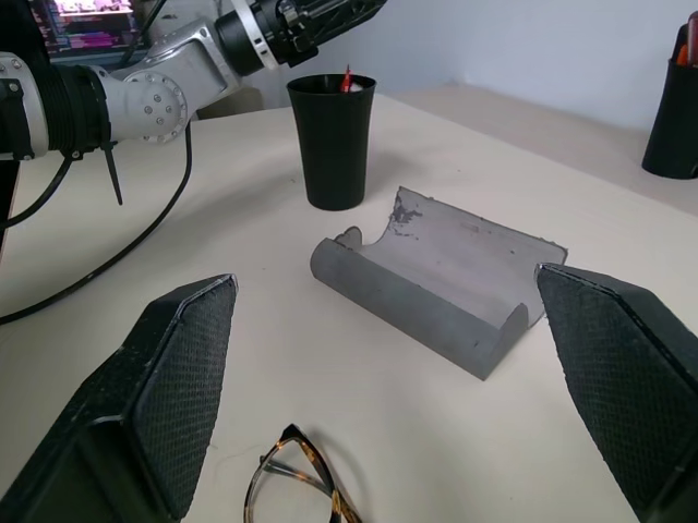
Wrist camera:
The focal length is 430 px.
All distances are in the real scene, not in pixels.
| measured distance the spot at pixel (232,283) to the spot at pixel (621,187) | 0.499 metres |
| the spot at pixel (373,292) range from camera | 0.313 metres |
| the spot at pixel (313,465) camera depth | 0.204 metres |
